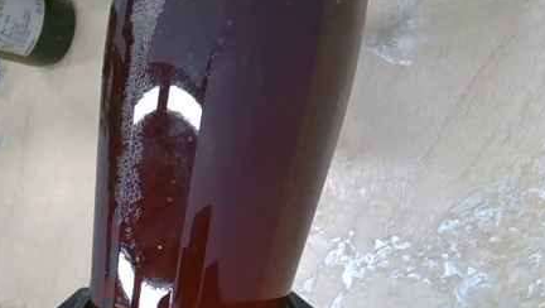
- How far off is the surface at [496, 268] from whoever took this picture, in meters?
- about 0.280 m
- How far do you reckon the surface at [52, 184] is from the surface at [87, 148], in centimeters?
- about 5.9 cm
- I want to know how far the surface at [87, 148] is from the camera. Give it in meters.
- about 0.460 m
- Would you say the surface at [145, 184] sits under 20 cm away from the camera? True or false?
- true
